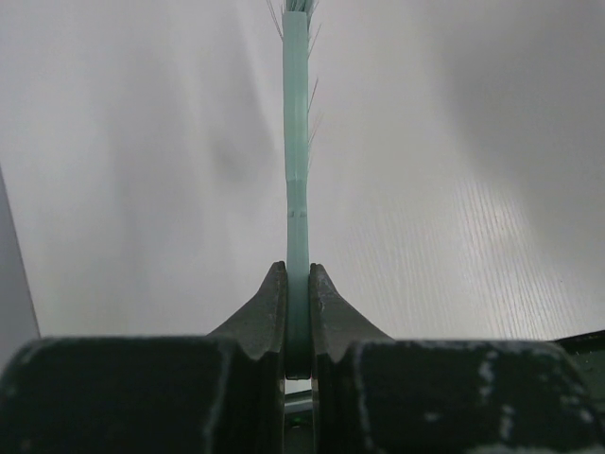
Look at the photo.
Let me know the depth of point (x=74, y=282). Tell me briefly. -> 15.4 inches from the camera.
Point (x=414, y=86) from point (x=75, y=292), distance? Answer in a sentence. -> They're about 16.0 inches apart.
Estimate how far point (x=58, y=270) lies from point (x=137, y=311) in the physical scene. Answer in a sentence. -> That's roughly 4.0 inches.
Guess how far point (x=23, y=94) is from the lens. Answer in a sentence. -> That's 15.6 inches.
